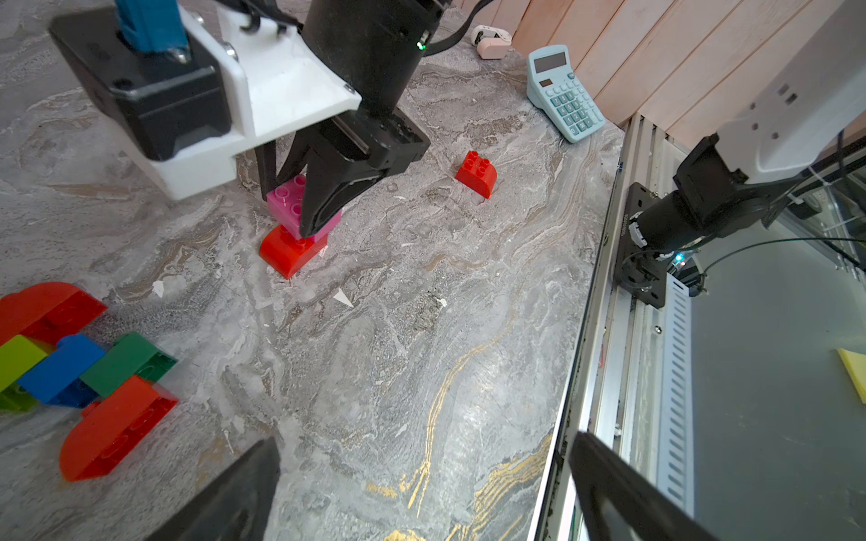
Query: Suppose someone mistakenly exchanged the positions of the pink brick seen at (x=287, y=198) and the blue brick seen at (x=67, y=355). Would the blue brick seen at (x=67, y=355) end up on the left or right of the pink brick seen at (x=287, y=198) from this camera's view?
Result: Right
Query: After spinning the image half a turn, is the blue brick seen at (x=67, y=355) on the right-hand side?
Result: Yes
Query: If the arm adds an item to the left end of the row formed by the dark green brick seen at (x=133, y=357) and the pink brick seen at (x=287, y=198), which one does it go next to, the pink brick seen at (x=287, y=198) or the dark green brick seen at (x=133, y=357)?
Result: The dark green brick
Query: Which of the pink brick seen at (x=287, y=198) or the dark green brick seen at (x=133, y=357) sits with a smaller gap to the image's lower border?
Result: The dark green brick
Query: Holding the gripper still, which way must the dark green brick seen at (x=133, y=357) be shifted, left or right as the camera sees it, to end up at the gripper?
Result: Right
